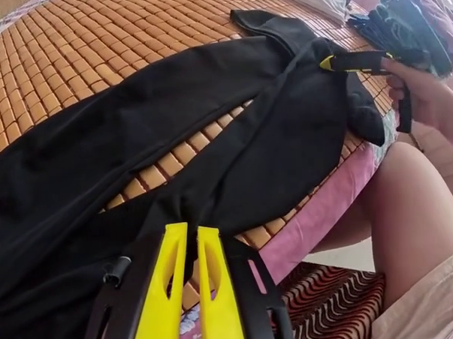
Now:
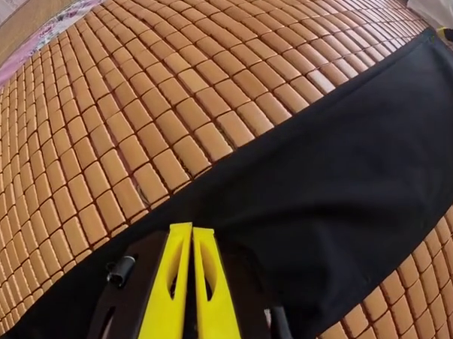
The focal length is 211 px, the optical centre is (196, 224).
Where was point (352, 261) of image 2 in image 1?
[136, 105]
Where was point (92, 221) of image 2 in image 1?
out of view
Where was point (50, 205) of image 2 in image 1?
out of view
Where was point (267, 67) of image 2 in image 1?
[110, 35]
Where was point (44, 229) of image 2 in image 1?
out of view
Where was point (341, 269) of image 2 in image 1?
[127, 109]
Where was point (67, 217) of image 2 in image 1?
out of view
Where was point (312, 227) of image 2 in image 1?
[108, 93]
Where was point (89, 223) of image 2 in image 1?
out of view
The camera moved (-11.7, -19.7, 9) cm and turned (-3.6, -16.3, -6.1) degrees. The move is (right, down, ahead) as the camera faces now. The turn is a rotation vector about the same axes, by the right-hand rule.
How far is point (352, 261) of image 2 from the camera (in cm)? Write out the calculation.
Same point in image 1: (136, 105)
Lens distortion: too large to triangulate
Depth by eye ~ 14.2 cm
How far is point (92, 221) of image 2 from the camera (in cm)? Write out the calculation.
Same point in image 1: out of view, so can't triangulate
Depth by eye ~ 19.9 cm
